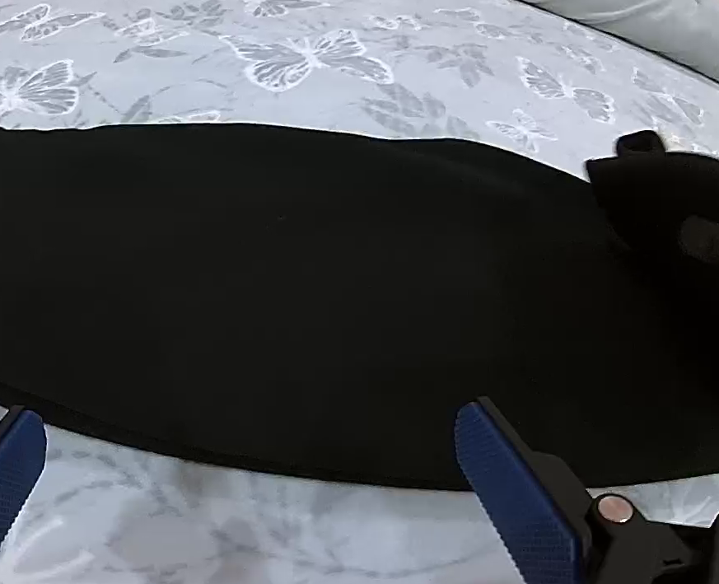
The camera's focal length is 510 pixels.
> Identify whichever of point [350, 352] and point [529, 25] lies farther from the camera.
point [529, 25]
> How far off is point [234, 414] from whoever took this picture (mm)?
198 mm
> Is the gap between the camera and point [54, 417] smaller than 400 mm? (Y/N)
Y
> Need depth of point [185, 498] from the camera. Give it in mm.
178 mm
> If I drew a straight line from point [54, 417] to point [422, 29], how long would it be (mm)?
570 mm
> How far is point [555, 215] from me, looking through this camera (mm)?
313 mm
